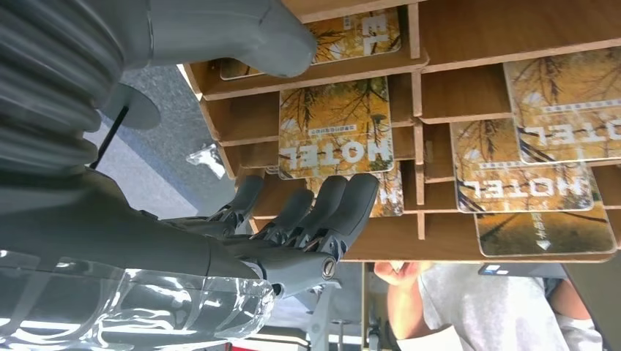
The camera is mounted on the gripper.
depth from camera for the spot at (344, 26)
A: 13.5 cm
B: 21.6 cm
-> A: 13.5 cm
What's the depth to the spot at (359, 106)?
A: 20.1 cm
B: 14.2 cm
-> B: 14.2 cm
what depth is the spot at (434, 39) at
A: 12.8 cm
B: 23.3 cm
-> A: 12.8 cm
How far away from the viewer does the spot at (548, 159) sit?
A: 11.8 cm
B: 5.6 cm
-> A: 11.8 cm
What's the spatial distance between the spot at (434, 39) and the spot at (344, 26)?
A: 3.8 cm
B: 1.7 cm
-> A: 3.8 cm
